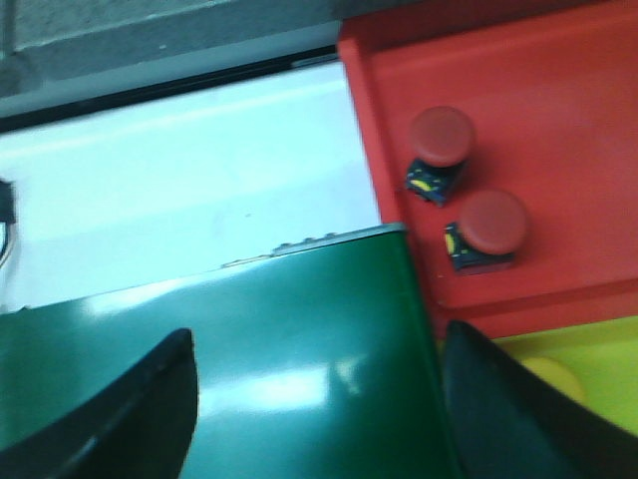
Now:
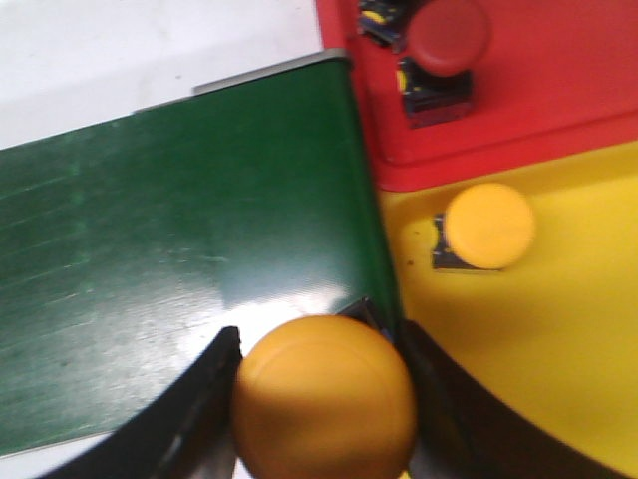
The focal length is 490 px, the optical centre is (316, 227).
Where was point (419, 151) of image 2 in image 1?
[463, 297]
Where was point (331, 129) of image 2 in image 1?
[393, 293]
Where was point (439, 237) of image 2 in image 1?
hidden
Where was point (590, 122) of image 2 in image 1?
[619, 284]
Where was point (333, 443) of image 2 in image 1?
out of view
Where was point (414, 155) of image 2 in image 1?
[458, 300]
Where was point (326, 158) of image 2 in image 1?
[389, 319]
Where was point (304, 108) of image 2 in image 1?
[370, 273]
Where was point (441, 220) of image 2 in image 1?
hidden
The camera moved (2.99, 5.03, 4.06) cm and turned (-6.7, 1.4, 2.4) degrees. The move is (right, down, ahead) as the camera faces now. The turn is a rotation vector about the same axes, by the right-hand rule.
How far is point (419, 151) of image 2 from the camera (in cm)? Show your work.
Match in image 1: (463, 297)
Lens distortion: small
With the camera's turn undone = (463, 297) rotated by (6.7, -1.4, -2.4) degrees = (450, 233)
Parallax in y = 233 - 151 = 82 px
Pixels from centre = 233 - 227 = 6 px
Depth = (focal length * move down - pixels from centre * move ahead) / parallax = (490 * 5.03 - 6 * 4.06) / 82 = (2464.7 - 24.36) / 82 = 2440.34 / 82 = 29.8 cm
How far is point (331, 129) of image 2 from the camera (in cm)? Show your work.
Match in image 1: (393, 293)
Lens distortion: small
With the camera's turn undone = (393, 293) rotated by (6.7, -1.4, -2.4) degrees = (382, 232)
Parallax in y = 232 - 129 = 103 px
Pixels from centre = 232 - 227 = 5 px
Depth = (focal length * move down - pixels from centre * move ahead) / parallax = (490 * 5.03 - 5 * 4.06) / 103 = (2464.7 - 20.3) / 103 = 2444.4 / 103 = 23.7 cm
